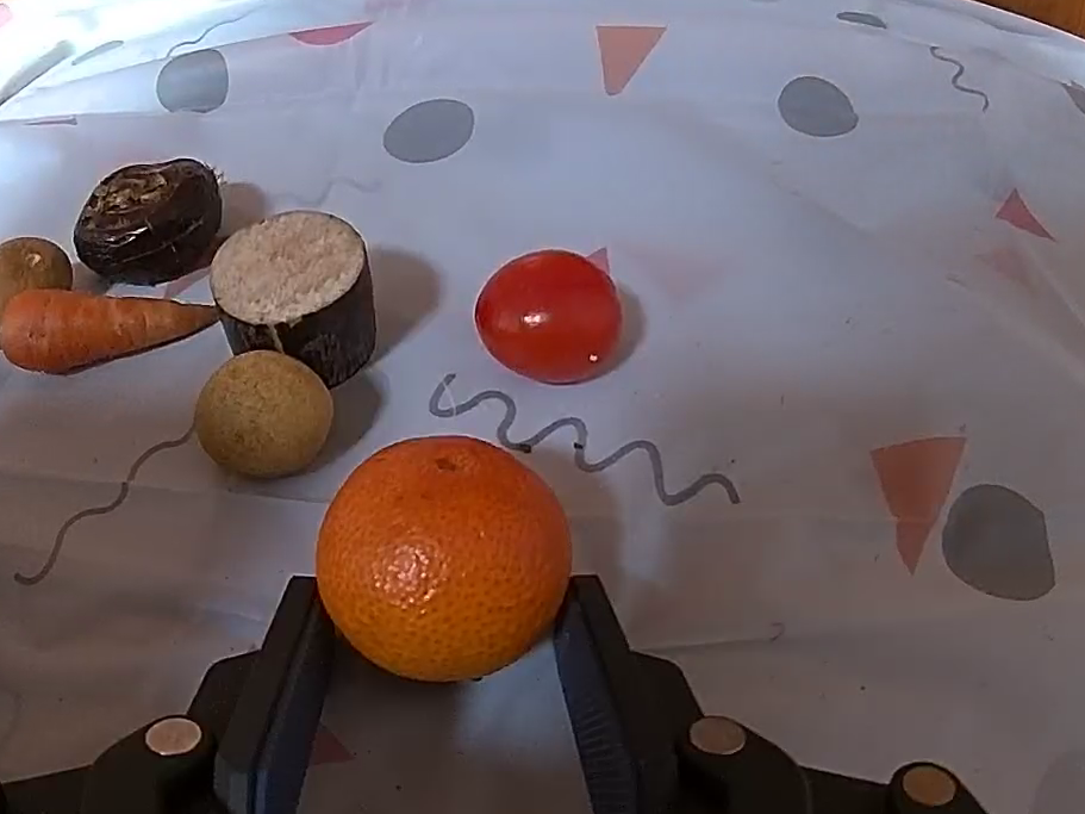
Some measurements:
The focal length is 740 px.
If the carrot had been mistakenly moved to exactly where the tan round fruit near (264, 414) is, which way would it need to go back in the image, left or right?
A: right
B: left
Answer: B
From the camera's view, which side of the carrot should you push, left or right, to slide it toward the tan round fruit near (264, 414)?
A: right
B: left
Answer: B
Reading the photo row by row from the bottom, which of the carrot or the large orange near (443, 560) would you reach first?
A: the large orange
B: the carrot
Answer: A
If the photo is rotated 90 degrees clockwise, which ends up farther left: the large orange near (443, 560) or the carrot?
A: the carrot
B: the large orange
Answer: B
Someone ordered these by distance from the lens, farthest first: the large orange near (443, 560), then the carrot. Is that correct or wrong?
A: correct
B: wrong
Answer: B
